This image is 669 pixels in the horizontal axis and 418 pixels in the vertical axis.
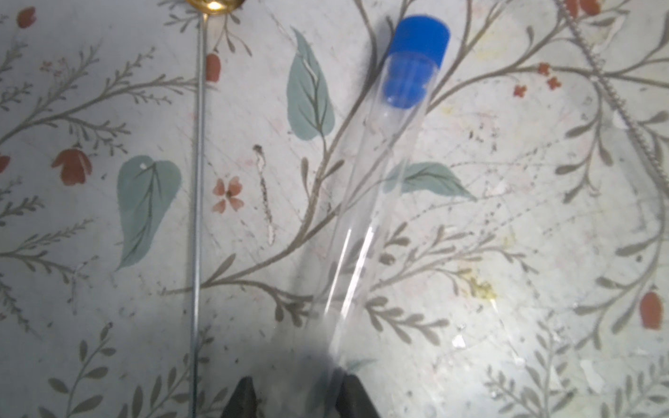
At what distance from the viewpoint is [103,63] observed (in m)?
0.093

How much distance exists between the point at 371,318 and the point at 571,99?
89mm

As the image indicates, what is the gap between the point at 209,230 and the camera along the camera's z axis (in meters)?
0.095

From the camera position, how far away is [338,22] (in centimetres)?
10.2

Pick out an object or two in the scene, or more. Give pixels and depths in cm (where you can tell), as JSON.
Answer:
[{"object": "cap", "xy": [418, 57], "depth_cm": 9.5}, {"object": "thin spoon rod", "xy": [198, 204], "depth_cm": 9.5}, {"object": "twisted-wire brush", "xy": [664, 176]}, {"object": "blue-capped test tube", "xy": [378, 185], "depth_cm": 10.1}]

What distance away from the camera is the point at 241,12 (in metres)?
0.098

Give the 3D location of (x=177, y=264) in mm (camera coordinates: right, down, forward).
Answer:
(-49, 16, 94)

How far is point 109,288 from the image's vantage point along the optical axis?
91 millimetres

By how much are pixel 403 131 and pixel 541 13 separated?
0.057m

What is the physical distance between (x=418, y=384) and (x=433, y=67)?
8.9cm

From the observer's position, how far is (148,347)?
0.302 feet

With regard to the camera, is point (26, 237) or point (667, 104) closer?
point (26, 237)

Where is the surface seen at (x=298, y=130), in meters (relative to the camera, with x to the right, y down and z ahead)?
(-0.012, -0.023, 0.099)

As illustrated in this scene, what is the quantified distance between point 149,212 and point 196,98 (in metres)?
0.037

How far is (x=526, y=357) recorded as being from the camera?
10.5 cm

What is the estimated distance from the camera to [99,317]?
0.297ft
